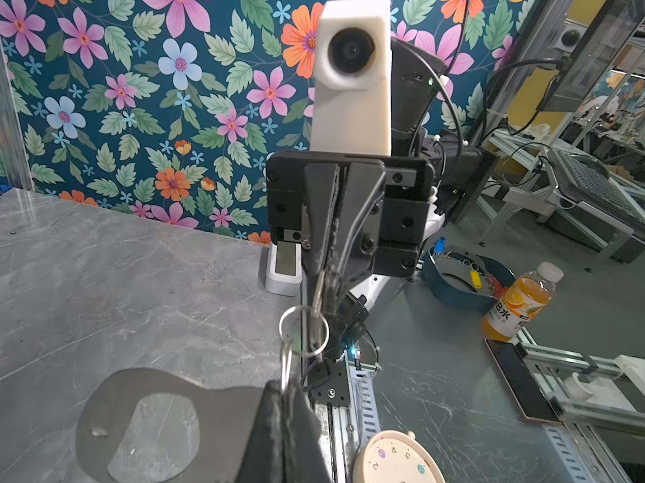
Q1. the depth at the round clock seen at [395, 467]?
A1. 429 mm.

